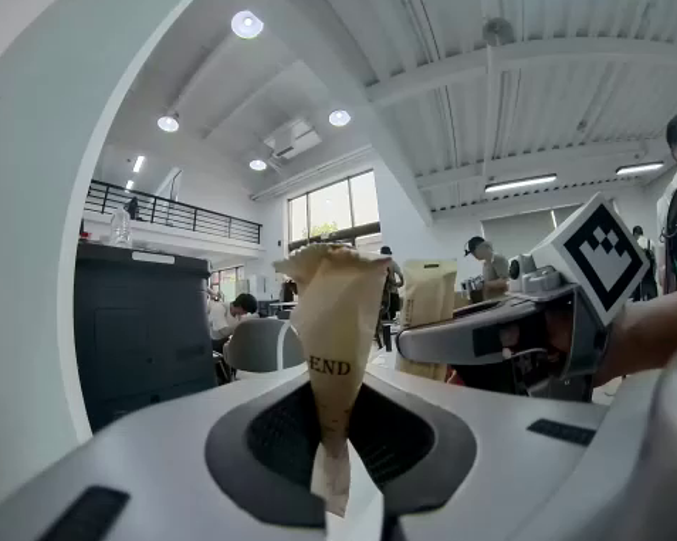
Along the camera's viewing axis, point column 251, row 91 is 3.593 m out.
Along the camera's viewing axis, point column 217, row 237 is 5.690 m out.
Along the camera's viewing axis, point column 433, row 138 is 2.218 m out.
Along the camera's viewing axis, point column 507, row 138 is 2.054 m out.
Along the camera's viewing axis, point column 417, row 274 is 0.174 m out.
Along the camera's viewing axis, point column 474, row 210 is 4.201 m out.
